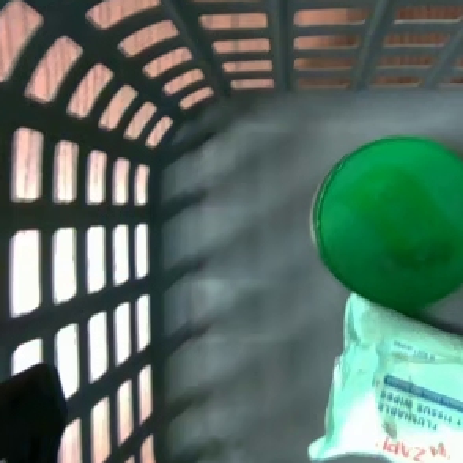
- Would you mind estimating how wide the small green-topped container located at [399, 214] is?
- The true width of the small green-topped container located at [399, 214] is 6.4 centimeters.
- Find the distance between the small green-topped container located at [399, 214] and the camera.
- The small green-topped container located at [399, 214] lies at roughly 19.3 centimeters from the camera.
